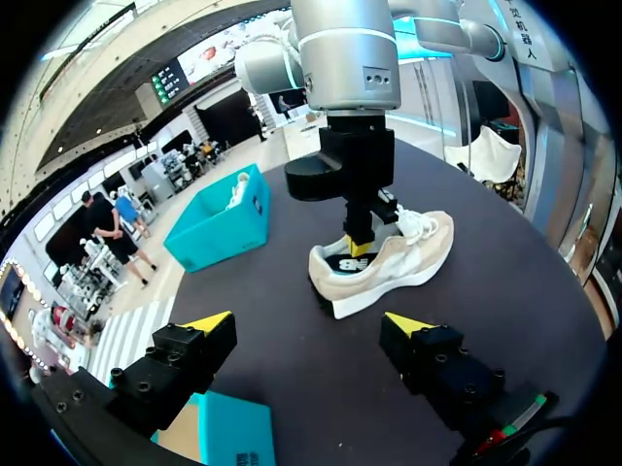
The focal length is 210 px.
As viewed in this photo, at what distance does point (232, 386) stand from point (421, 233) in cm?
40.6

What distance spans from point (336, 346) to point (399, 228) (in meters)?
0.204

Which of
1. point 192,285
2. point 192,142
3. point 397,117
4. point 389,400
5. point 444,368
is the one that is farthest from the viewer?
point 192,142

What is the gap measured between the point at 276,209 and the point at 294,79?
20.69 inches

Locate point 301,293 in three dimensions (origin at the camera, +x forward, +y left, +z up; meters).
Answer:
(0.392, 0.014, -0.109)

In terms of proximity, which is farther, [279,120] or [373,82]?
[279,120]

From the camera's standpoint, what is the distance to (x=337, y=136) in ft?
0.576

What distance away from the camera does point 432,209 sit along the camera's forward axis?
1.411 ft

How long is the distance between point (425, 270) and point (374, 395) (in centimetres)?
20.6

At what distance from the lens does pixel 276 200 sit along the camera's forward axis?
0.741 m

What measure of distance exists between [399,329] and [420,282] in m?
0.264

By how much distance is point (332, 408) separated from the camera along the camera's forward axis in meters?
0.213

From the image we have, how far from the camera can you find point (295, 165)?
20.6 centimetres

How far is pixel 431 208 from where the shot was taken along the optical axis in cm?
43.3

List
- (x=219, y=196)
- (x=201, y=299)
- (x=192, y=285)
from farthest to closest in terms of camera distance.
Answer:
(x=219, y=196)
(x=192, y=285)
(x=201, y=299)

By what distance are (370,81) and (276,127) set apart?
7704mm

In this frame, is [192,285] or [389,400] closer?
[389,400]

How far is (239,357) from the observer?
32.0cm

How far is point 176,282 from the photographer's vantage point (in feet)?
6.672

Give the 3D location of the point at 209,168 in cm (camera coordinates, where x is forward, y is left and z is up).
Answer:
(638.3, 351.8, 246.1)

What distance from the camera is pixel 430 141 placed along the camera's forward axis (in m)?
2.582

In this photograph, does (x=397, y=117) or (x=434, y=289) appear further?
(x=397, y=117)

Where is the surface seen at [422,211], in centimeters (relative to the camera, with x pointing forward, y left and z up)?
(43.8, -27.2, 6.4)
